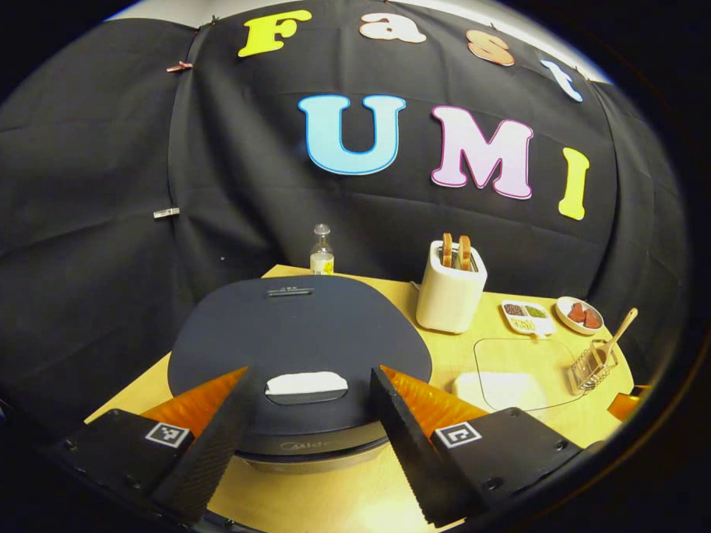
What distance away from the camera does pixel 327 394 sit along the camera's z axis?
0.139 metres

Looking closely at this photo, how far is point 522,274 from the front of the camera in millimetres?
763

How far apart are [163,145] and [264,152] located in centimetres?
40.4

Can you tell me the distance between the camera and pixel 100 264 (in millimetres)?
437

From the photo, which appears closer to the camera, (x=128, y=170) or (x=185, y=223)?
(x=128, y=170)

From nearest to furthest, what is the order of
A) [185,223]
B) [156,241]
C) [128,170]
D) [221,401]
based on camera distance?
[221,401], [128,170], [156,241], [185,223]

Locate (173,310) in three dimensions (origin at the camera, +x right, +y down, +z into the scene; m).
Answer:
(-0.683, 0.197, 0.748)

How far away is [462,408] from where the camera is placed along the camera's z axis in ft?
0.304

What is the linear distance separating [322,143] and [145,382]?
833mm

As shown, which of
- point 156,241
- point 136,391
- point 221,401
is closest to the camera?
point 221,401

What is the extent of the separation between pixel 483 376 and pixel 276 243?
734 millimetres

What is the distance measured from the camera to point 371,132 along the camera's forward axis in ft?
2.161

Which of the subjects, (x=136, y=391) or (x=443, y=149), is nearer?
(x=136, y=391)

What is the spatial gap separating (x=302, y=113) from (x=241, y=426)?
866mm

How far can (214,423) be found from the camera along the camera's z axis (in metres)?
0.071

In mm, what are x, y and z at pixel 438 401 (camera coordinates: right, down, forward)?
(45, 76, 104)

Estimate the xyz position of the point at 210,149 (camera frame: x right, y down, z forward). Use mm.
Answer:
(-505, -491, 699)

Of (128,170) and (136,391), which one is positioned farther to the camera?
(128,170)

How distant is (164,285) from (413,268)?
880mm

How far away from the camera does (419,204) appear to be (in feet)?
2.380

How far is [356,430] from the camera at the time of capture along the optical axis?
0.405ft

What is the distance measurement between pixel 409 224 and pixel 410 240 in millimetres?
58

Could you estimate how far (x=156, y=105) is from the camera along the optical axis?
1.599ft
